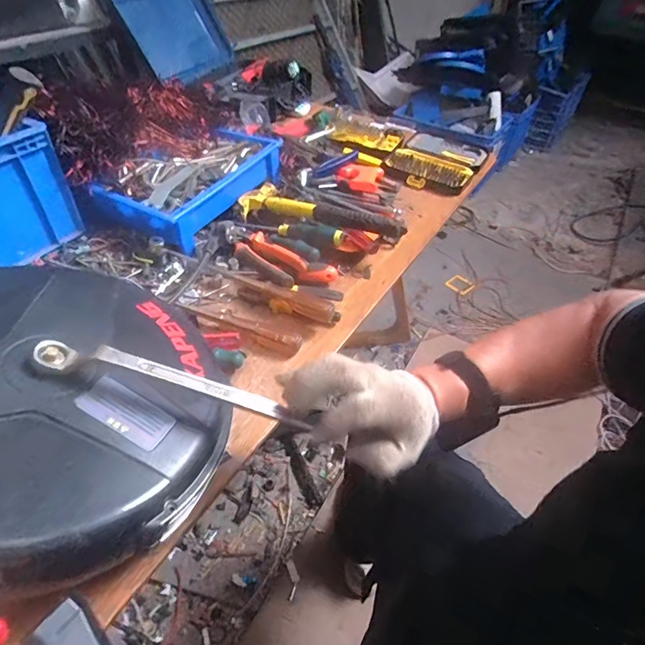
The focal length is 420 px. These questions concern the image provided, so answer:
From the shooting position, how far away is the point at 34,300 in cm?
41.3

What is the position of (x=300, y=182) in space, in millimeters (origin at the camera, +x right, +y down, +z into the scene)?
(-44, -276, 837)

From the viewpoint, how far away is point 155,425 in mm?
368

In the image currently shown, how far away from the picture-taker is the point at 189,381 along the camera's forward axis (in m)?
0.37

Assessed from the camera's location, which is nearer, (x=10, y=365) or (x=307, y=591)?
(x=10, y=365)

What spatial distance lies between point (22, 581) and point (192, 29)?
140.8 cm

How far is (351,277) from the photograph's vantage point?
69.5 cm

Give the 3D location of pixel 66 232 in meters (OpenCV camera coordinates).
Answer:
(-0.410, -0.145, 0.680)

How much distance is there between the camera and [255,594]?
38.77 inches

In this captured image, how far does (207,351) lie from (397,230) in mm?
367

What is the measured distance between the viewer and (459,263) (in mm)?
2145

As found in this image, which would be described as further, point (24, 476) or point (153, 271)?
point (153, 271)

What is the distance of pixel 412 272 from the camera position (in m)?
1.93

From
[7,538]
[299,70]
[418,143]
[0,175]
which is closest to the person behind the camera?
[7,538]

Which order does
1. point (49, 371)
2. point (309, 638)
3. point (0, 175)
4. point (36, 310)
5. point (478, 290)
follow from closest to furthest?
point (49, 371) → point (36, 310) → point (0, 175) → point (309, 638) → point (478, 290)

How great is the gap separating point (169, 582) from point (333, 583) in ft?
1.30

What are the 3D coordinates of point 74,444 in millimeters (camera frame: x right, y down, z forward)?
(-193, 95, 330)

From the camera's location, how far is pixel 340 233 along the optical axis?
65.9cm

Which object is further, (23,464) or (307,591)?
(307,591)

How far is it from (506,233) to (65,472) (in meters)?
2.64

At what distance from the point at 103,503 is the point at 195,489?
7.2cm

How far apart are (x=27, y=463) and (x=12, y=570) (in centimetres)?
6.9

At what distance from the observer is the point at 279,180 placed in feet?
2.81
